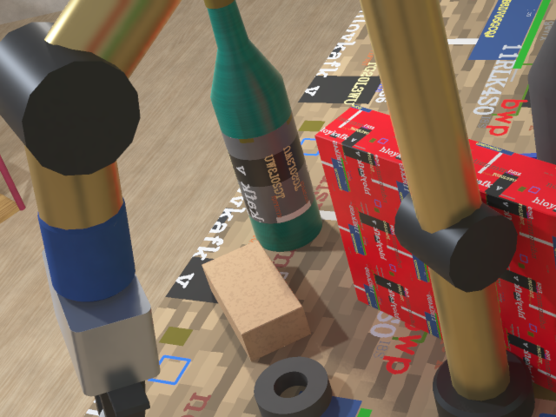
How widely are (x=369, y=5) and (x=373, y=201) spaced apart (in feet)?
0.963

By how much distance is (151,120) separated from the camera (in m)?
2.711

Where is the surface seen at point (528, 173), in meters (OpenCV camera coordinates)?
(0.194, -0.027, 0.801)

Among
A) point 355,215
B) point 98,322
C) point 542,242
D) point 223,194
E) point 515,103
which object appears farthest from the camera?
point 223,194

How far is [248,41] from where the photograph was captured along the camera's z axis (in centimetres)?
101.2

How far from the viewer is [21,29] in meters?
0.559

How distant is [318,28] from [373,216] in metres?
2.035

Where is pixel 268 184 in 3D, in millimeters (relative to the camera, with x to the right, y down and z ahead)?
(-9, -25, 1072)

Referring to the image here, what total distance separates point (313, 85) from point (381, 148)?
1.749ft

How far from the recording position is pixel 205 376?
100.3 cm

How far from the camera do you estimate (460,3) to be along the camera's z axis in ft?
4.853

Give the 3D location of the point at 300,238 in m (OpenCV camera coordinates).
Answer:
(0.024, 0.032, 1.118)

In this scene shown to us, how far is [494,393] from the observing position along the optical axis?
2.782 feet

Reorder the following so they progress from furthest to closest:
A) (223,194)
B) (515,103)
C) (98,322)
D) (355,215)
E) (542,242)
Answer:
(223,194), (515,103), (355,215), (542,242), (98,322)

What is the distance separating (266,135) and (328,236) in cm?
15.3

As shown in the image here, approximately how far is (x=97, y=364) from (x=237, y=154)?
48.5 centimetres

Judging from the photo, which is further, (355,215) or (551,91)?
(355,215)

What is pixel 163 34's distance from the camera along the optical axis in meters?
3.107

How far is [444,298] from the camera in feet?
2.606

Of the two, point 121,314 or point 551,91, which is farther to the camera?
point 551,91

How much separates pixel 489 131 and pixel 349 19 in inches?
68.38

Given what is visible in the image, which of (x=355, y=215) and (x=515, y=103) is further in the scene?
(x=515, y=103)

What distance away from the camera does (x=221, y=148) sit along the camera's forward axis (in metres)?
2.517
